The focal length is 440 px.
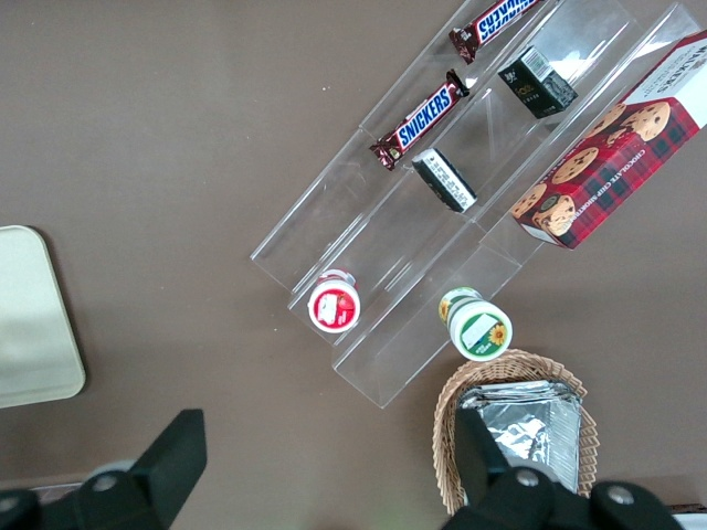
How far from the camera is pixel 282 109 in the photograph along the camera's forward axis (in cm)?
57.7

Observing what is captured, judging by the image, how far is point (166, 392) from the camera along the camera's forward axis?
65.0 cm

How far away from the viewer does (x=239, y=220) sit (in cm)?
60.4

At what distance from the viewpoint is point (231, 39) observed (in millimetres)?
560

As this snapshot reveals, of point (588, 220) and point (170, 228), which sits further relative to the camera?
point (170, 228)

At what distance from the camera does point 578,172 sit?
0.382 metres

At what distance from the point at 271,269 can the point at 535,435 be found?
0.435 meters

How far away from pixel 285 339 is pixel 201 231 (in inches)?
7.58

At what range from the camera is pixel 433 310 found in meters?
0.598

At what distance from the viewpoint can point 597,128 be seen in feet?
1.413

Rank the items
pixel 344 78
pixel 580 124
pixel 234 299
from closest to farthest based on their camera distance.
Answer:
1. pixel 580 124
2. pixel 344 78
3. pixel 234 299

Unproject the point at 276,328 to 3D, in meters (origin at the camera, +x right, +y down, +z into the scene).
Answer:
(-0.120, 0.096, 0.631)

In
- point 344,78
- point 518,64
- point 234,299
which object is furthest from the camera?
point 234,299

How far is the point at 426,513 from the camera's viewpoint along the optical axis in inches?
27.12

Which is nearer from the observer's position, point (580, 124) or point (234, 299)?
point (580, 124)

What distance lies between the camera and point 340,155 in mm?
585

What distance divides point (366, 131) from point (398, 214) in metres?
0.119

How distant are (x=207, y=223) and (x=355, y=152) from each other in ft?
0.737

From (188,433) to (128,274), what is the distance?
0.560 m

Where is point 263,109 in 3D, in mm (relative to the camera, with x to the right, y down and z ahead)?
(-127, -200, 577)

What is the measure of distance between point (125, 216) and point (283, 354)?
289 mm

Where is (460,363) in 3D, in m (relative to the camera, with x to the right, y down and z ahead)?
(0.149, 0.152, 0.653)
